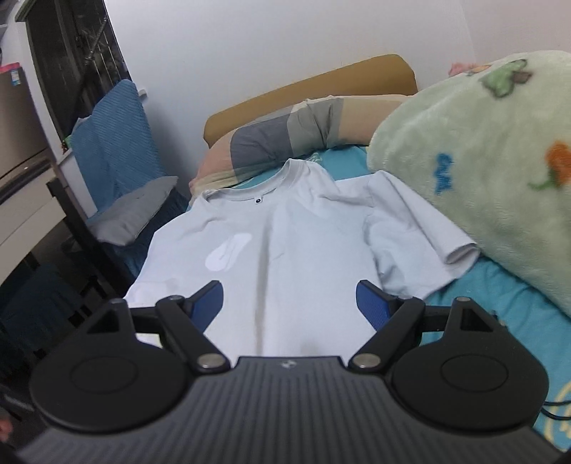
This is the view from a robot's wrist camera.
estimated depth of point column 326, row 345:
22 cm.
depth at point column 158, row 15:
83 cm.
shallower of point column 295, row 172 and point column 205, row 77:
Point column 295, row 172.
